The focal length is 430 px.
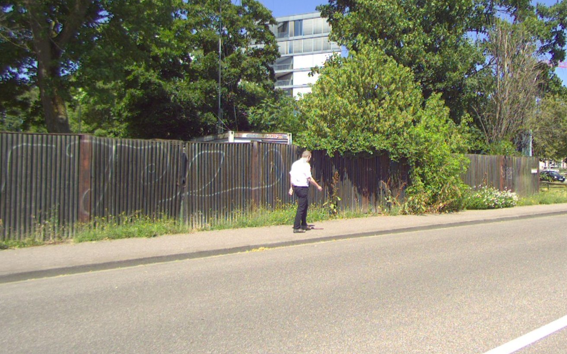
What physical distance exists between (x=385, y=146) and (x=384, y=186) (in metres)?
1.24

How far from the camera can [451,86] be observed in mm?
22100

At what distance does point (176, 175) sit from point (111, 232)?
1793 mm

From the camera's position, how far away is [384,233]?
9844 millimetres

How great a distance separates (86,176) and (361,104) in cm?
1005

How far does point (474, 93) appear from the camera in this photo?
21.9m

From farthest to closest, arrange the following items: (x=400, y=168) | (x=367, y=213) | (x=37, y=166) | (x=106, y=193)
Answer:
(x=400, y=168)
(x=367, y=213)
(x=106, y=193)
(x=37, y=166)

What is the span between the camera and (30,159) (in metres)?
8.43

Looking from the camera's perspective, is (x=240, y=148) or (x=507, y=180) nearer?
(x=240, y=148)

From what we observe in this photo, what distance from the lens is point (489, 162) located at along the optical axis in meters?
17.5

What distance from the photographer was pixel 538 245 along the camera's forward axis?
806cm

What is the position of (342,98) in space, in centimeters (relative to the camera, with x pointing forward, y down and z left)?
(1634, -296, -230)

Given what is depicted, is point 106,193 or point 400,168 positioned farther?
point 400,168

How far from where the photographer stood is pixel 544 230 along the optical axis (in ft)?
32.8

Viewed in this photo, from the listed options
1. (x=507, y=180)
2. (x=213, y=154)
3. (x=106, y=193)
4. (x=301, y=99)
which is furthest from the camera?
(x=301, y=99)

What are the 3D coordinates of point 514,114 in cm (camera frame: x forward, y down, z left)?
(1968, -286, -1105)

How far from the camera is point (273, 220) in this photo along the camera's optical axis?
10813 mm

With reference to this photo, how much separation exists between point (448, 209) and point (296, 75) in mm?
67669

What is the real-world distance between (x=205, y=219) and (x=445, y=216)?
264 inches

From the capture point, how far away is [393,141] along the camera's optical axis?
546 inches

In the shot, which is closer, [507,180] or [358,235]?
[358,235]

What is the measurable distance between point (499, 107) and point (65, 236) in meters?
18.9

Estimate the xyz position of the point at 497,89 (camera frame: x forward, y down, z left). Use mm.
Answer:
(18887, -3854, -9827)
